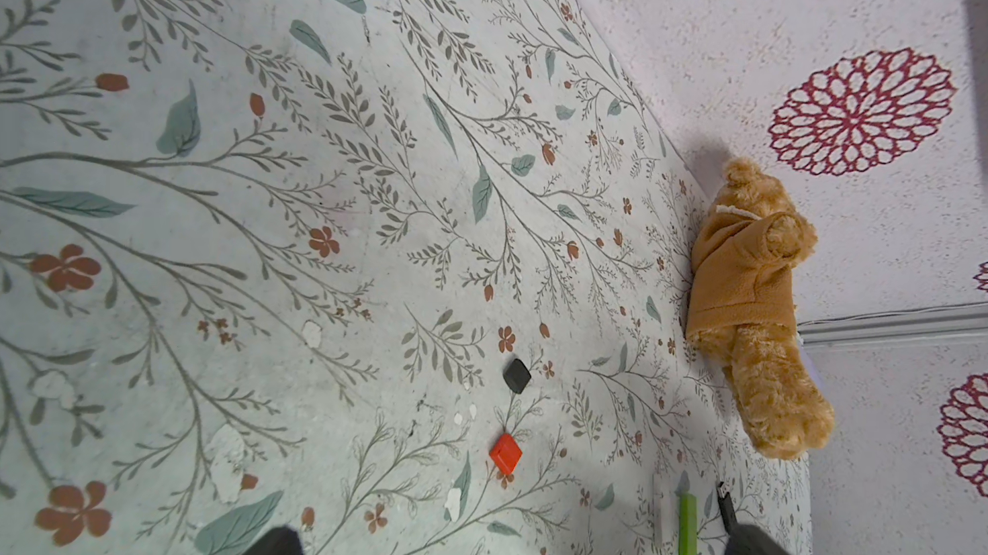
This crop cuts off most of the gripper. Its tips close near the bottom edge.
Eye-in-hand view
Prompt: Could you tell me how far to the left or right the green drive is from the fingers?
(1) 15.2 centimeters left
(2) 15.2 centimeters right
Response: (2)

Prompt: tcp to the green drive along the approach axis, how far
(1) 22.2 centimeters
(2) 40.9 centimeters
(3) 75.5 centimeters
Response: (1)

